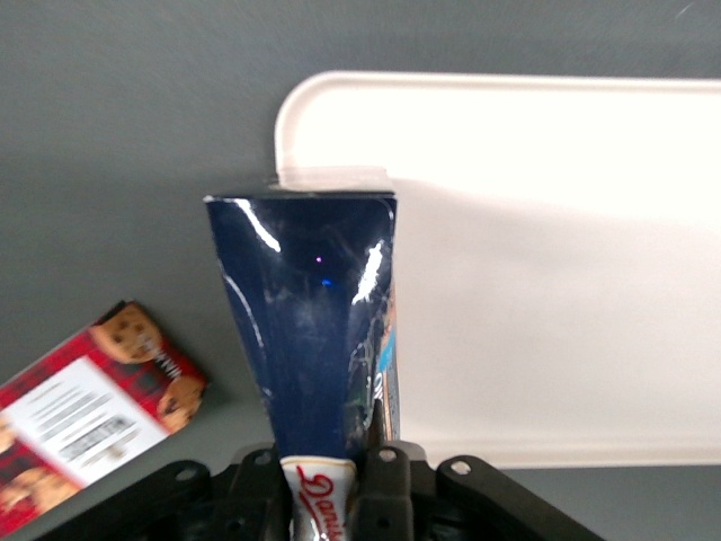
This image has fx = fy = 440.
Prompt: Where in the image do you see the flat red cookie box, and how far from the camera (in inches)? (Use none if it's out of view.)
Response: 91,407, 9.2 inches

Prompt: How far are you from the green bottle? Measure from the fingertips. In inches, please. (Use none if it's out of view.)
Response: none

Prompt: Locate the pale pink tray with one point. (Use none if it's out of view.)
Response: 540,259

